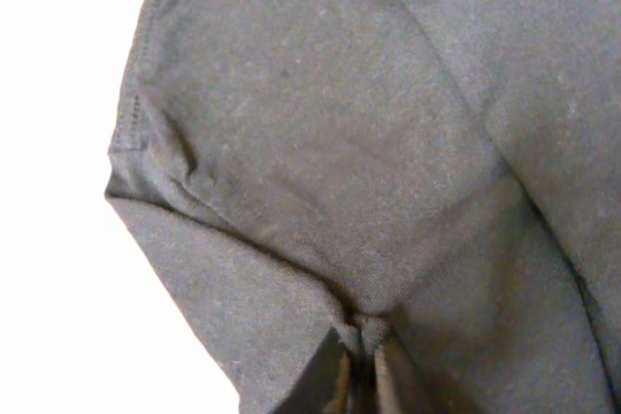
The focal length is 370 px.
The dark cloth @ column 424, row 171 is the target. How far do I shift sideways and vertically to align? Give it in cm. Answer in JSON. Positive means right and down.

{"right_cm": 2.1, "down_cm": -2.9}

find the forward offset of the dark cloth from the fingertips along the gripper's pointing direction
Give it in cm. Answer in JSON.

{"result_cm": 4.8}

